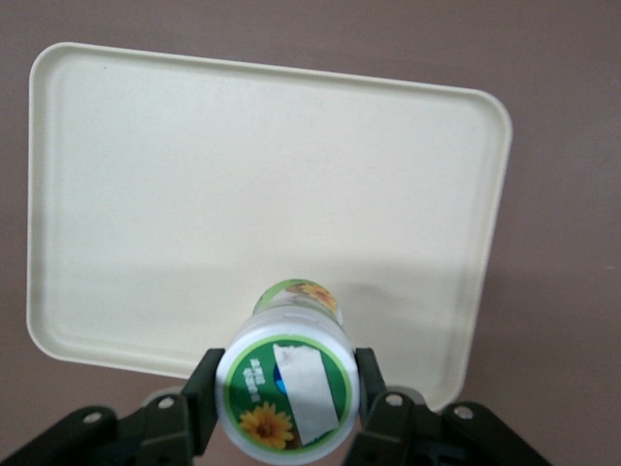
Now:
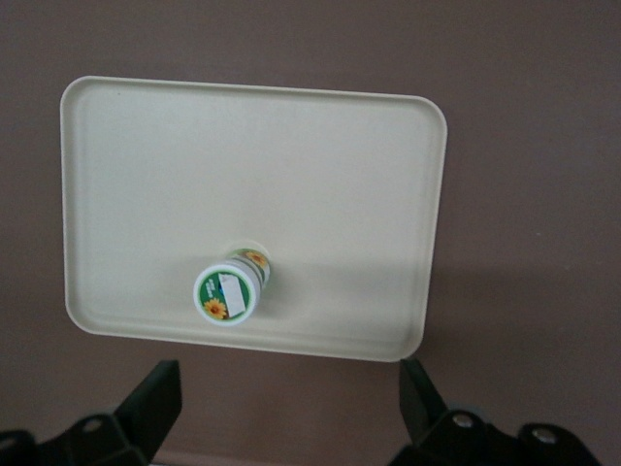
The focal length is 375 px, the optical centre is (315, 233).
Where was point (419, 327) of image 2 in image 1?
[458, 372]
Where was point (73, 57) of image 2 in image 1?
[48, 18]
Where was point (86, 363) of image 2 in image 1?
[50, 393]
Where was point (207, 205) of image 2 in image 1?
[206, 210]
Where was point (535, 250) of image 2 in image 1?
[604, 287]
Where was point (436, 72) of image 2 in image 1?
[500, 61]
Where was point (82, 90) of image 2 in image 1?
[59, 60]
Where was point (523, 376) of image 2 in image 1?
[579, 436]
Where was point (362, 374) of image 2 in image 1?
hidden
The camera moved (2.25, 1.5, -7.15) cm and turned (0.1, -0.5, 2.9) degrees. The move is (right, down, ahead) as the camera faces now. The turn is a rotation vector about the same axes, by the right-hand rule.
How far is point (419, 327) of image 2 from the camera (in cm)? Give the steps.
Same point in image 1: (458, 372)
Lens distortion: small
Corrected for the turn = (458, 372) rotated by (-0.1, 0.5, -2.9) degrees = (469, 366)
Parallax in x = 469 - 419 = 50 px
Pixels from centre = 469 - 315 = 154 px
Depth = (focal length · move right - pixels from centre · move ahead) / parallax = (375 · 2.25 - 154 · (-7.15)) / 50 = (843.75 - (-1101.1)) / 50 = 1944.85 / 50 = 38.9 cm
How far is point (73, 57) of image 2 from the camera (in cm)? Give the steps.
Same point in image 1: (48, 18)
Lens distortion: small
Corrected for the turn = (48, 18) rotated by (-0.1, 0.5, -2.9) degrees = (43, 34)
Parallax in x = 43 - 73 = -30 px
Pixels from centre = 43 - 315 = -272 px
Depth = (focal length · move right - pixels from centre · move ahead) / parallax = (375 · 2.25 - (-272) · (-7.15)) / (-30) = (843.75 - 1944.8) / (-30) = -1101.05 / (-30) = 36.7 cm
